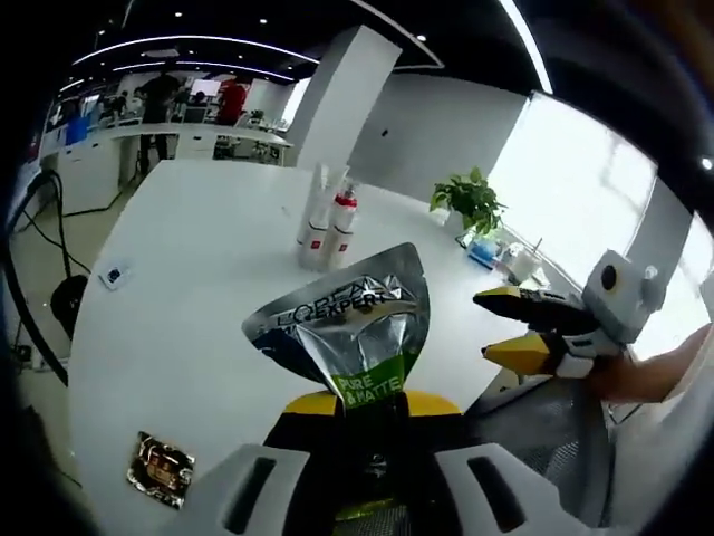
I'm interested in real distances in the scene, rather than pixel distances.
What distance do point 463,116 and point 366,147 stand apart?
158.7 cm

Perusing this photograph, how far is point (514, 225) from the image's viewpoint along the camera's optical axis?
2.10 m

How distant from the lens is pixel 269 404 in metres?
0.20

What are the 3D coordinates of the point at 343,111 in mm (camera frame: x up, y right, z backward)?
(2027, -291, -2238)

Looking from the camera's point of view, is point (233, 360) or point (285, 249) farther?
point (285, 249)

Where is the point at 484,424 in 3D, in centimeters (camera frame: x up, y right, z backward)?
(-18.7, 15.4, -24.2)

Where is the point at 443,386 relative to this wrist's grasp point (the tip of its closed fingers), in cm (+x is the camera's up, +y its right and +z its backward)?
(-9.9, 11.2, -18.0)

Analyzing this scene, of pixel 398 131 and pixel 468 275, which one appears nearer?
pixel 468 275

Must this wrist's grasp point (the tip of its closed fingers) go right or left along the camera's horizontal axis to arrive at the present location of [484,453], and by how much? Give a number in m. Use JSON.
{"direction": "right", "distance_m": 0.037}

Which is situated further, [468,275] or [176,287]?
[468,275]

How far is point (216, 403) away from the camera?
16.9 centimetres

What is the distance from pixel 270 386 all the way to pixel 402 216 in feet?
3.08

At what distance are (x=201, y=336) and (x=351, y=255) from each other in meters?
0.36

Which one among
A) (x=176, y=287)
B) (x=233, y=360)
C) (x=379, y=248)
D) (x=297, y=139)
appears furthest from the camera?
(x=297, y=139)

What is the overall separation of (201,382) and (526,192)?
2764mm

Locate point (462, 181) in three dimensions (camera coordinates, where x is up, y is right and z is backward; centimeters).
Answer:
(57.6, 53.9, -117.8)

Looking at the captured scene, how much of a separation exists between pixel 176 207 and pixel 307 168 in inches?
98.49

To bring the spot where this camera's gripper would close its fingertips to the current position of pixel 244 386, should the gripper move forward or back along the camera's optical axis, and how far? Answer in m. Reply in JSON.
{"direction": "forward", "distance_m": 0.074}

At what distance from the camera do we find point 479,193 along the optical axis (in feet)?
3.31

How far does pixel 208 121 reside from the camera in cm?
245.2

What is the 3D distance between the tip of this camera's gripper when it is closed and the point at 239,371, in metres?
0.16

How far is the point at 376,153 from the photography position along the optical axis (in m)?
3.13

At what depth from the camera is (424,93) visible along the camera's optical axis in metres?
2.46

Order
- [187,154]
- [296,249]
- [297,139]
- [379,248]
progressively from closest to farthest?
[296,249]
[379,248]
[187,154]
[297,139]

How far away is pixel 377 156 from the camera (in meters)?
3.13

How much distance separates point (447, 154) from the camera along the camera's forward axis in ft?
8.03

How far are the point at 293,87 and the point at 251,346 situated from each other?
6.58 meters
